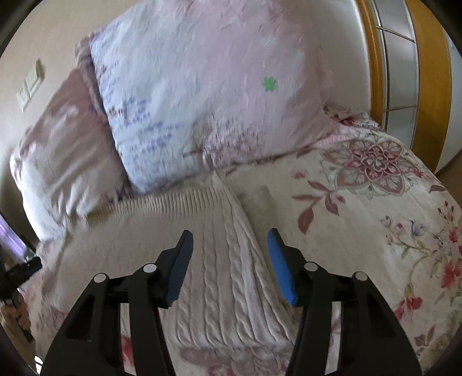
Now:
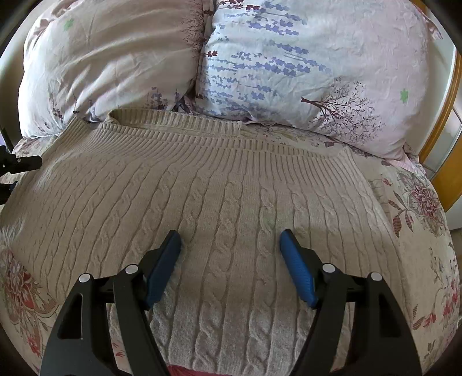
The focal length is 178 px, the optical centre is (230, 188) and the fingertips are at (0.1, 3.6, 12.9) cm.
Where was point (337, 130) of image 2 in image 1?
[227, 159]
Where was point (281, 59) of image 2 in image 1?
[152, 137]
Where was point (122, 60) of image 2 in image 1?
[77, 181]
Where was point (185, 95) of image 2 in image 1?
[123, 186]
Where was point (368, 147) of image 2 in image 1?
[268, 152]
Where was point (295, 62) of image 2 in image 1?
[160, 134]
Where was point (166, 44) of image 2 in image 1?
[95, 159]
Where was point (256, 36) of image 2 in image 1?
[131, 132]
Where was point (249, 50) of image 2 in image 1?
[134, 143]
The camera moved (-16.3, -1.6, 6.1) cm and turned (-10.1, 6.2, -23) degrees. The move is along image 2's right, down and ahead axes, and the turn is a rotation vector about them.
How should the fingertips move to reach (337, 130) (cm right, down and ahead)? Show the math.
Match in image 1: (227, 159)
Lens distortion: too large to triangulate
Depth ≈ 21.7 cm
Right of the camera ≈ 15.8 cm
Down from the camera ≈ -8.5 cm
Offset = (right, down, depth) - fingertips = (15.8, -8.5, 21.7) - (0.1, 3.6, 12.9) = (15.7, -12.1, 8.8) cm
Between the fingers? no
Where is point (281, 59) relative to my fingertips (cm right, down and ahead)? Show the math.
Match in image 1: (152, 137)
Lens distortion: too large to triangulate
Depth ≈ 16.5 cm
Right of the camera ≈ 6.2 cm
Down from the camera ≈ -15.4 cm
Offset = (right, down, depth) - fingertips = (6.2, -15.4, 16.5) - (0.1, 3.6, 12.9) = (6.1, -19.0, 3.6) cm
Between the fingers? no
